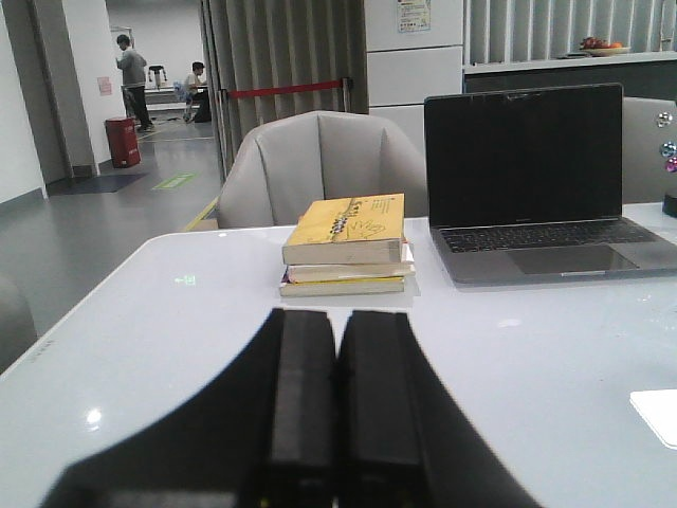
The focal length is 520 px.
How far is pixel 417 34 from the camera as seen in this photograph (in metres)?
3.15

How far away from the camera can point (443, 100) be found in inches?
31.41

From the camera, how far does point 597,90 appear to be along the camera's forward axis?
79.2 centimetres

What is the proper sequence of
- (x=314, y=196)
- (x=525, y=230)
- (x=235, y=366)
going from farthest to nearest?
(x=314, y=196) > (x=525, y=230) > (x=235, y=366)

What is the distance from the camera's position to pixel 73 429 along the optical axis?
0.43 meters

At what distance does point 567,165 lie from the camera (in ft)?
2.65

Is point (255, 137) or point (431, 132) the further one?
point (255, 137)

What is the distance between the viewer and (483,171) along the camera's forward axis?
811 millimetres

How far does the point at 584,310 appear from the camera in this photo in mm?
553

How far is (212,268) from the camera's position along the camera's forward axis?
0.75 metres

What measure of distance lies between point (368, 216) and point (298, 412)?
0.63m

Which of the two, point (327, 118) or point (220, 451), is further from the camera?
point (327, 118)

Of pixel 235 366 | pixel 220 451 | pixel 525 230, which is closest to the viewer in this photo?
pixel 220 451

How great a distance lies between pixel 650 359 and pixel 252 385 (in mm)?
480

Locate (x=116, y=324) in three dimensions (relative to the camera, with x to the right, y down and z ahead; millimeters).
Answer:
(-258, 109, 605)

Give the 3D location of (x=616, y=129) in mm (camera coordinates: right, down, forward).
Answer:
(422, -154, 798)

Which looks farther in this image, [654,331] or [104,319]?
[104,319]

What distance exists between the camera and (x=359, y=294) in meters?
0.63

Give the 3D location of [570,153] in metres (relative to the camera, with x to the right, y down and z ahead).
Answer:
(0.356, -0.118, 0.804)

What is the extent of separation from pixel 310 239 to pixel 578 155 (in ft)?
1.48

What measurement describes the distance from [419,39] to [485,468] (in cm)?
334.0

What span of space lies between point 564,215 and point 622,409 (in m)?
0.47

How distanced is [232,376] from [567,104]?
2.703ft
